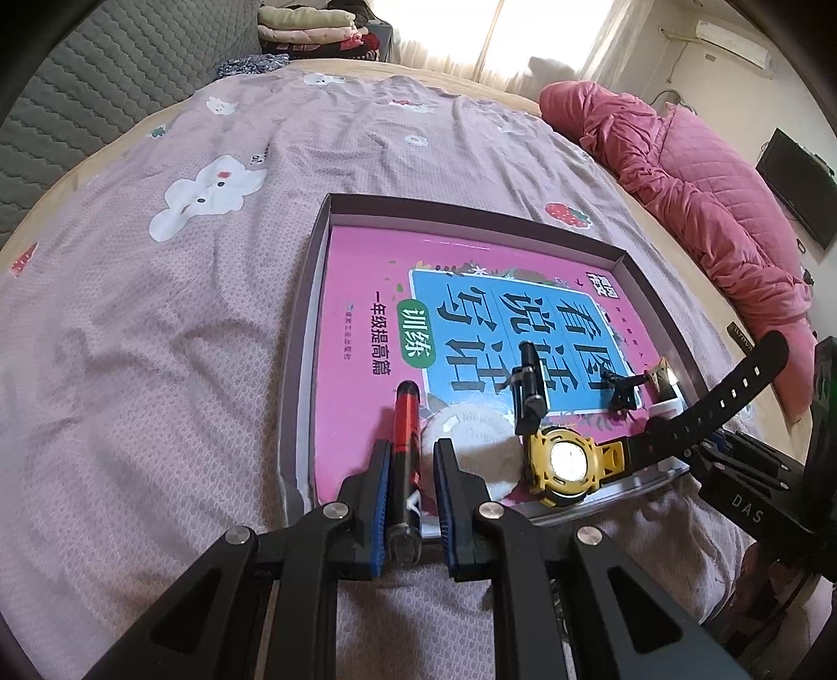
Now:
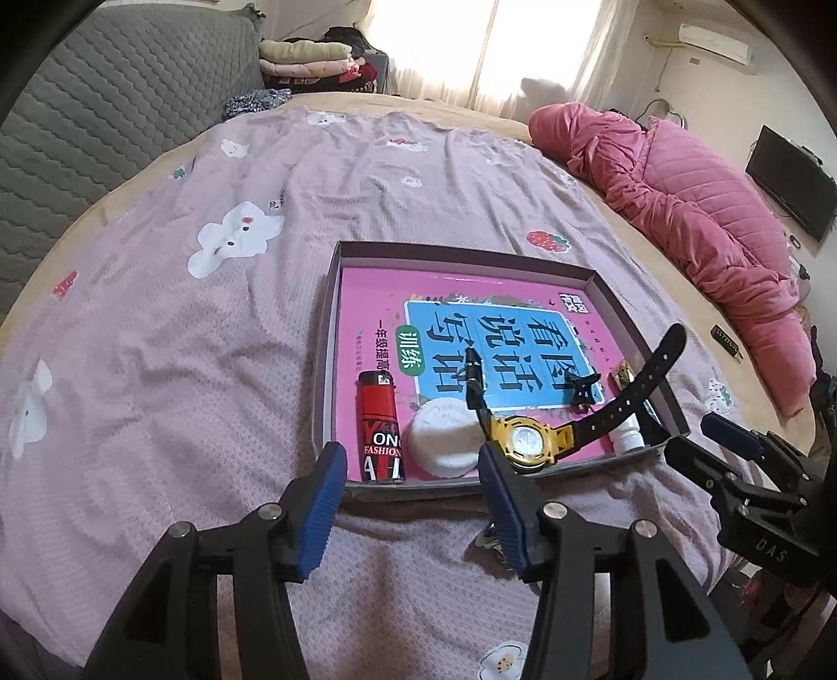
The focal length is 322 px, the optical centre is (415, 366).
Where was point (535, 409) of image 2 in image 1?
[571, 415]
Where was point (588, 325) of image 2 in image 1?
[619, 312]
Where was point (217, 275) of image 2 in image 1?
[179, 236]
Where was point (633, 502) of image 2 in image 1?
[666, 524]
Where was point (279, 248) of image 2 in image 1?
[256, 205]
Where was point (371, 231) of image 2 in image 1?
[368, 189]
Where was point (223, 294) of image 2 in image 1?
[183, 259]
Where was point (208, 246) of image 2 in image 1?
[176, 205]
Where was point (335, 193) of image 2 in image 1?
[328, 148]
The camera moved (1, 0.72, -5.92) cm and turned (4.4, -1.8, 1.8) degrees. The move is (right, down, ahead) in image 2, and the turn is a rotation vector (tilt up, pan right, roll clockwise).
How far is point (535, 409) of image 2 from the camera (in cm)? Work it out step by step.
In image 1: (571, 415)
Lens distortion: too large to triangulate
Depth ~ 22.9 cm
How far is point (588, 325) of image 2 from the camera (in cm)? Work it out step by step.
In image 1: (619, 312)
Lens distortion: too large to triangulate
Depth ~ 30.8 cm
